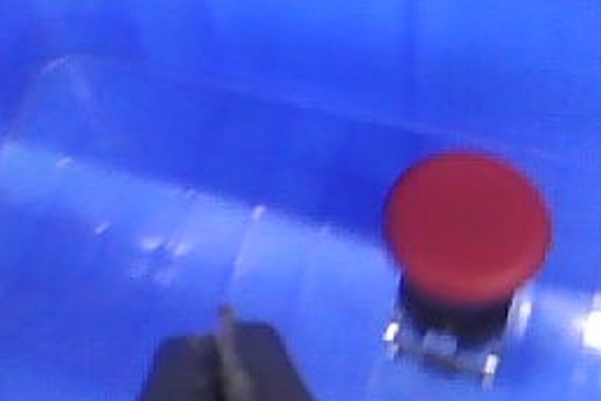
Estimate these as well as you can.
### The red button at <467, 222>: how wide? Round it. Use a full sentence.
The span of the red button at <467, 222> from edge to edge is 4 cm.

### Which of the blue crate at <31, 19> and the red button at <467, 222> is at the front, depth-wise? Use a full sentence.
Of the blue crate at <31, 19> and the red button at <467, 222>, the lower depth value goes to the red button.

